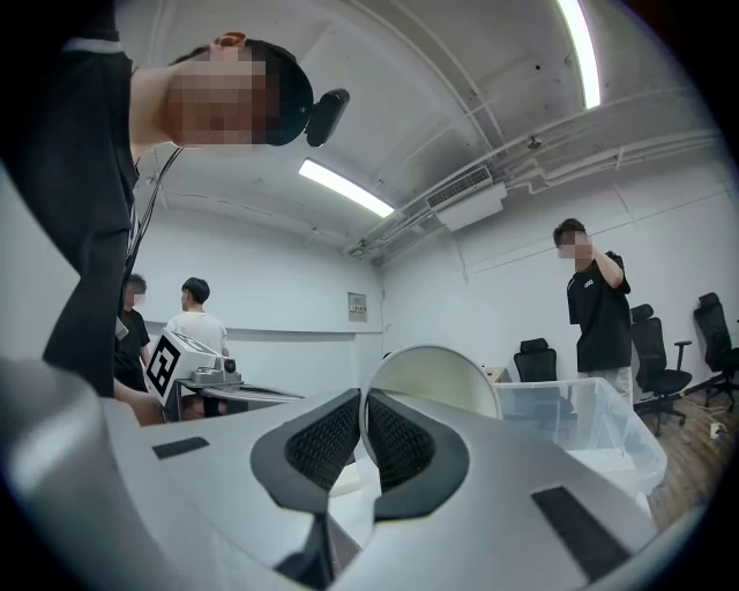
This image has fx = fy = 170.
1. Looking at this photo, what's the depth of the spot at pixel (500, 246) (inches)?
That's 84.2 in.
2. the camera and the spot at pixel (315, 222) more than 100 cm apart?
yep
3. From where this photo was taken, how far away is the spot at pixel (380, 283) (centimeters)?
Roughly 383.7 cm from the viewpoint.
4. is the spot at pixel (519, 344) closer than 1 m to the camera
nope
